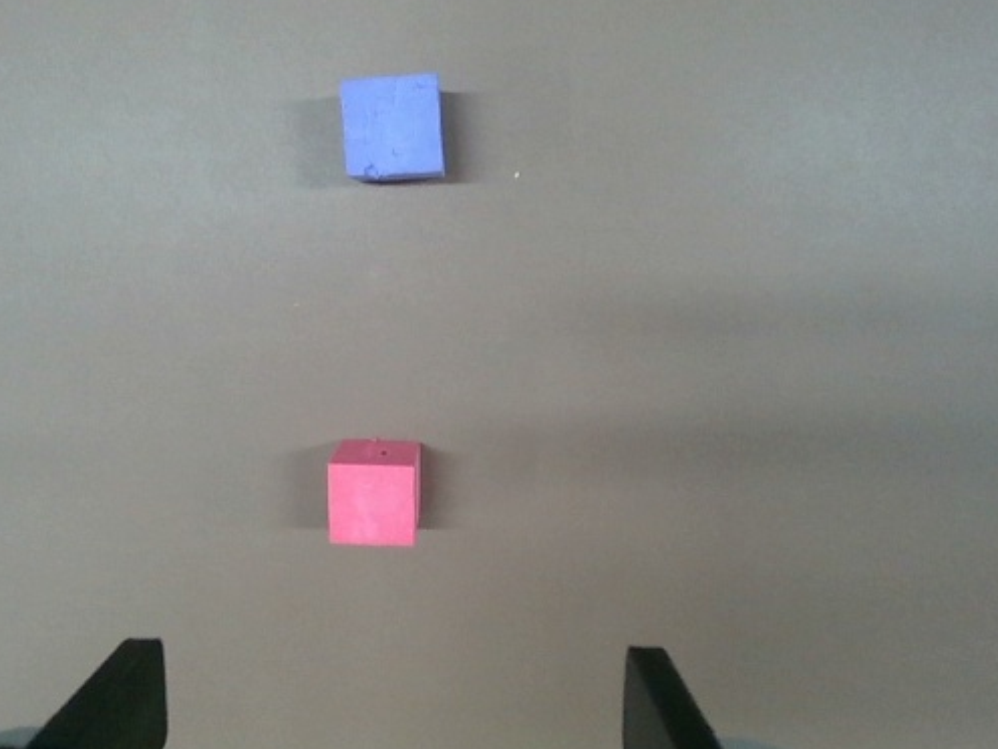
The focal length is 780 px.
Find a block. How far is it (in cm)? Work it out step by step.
Position in the image: (391, 113)
Endpoints: (389, 78), (396, 180)
Size in the image = √((396 − 389)² + (180 − 78)²) = 102 px
Actual size ≈ 6.2 cm
Distance = focal length × actual size / size in the image = 780 × 6.2 / 102 = 47.4 cm
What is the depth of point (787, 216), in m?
0.55
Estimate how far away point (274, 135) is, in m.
0.55
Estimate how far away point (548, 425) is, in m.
0.59
